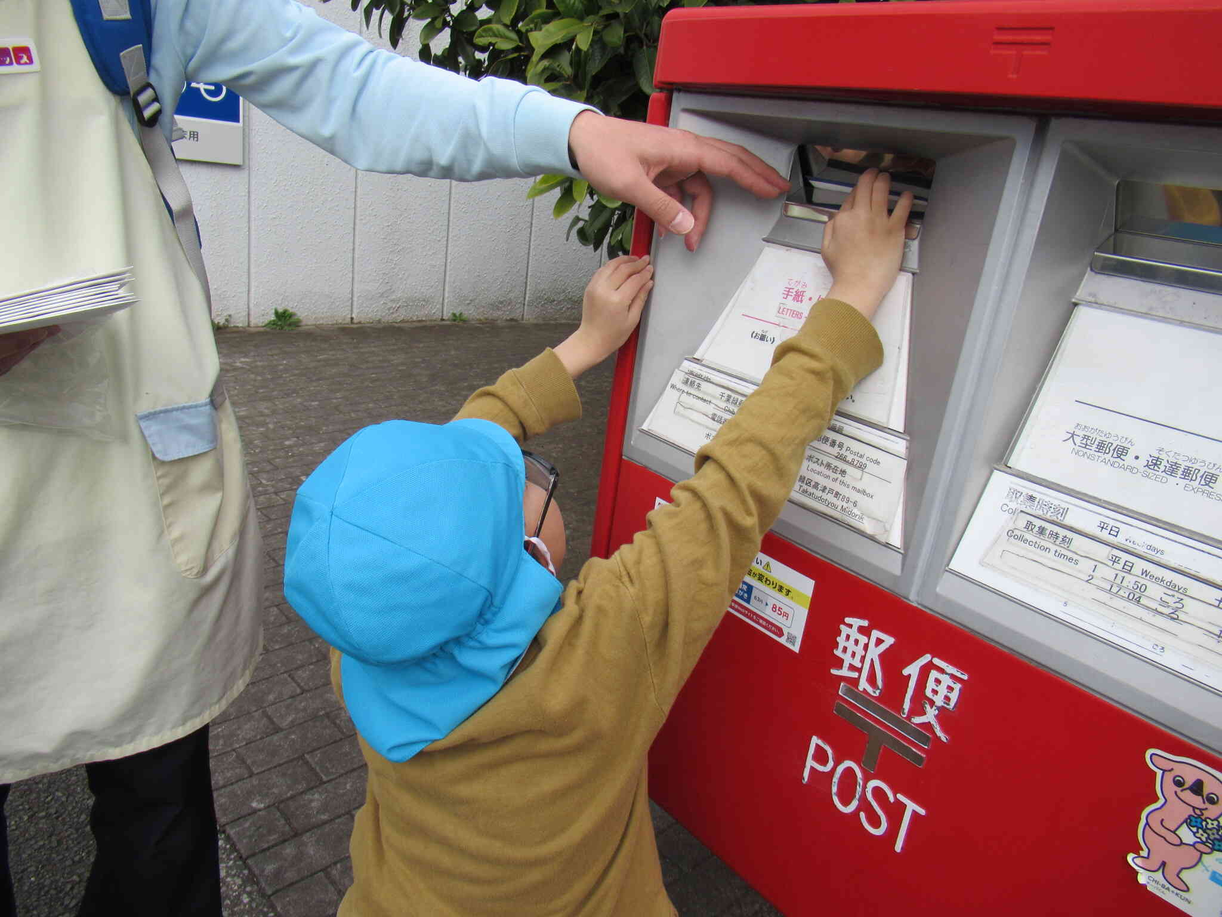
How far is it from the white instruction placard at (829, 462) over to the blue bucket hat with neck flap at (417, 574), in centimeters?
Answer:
41.6
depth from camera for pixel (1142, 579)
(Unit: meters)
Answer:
0.948
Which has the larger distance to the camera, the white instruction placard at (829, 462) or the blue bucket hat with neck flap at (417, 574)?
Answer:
white instruction placard
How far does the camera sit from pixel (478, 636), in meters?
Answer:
1.002
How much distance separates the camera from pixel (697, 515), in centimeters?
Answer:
104.5
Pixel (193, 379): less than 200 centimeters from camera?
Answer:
Yes
